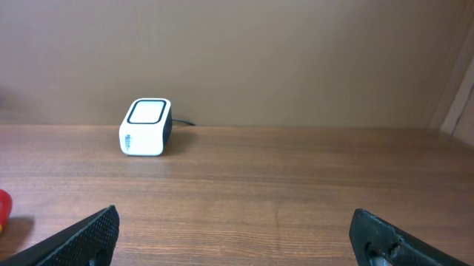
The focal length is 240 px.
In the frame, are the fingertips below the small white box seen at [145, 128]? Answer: Yes.
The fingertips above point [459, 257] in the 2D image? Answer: Yes.
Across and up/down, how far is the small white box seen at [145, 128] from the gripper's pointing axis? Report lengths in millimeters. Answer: Move 182 mm left and 122 mm down.
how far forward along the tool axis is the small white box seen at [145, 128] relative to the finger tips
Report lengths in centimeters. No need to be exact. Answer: Approximately 37 cm.
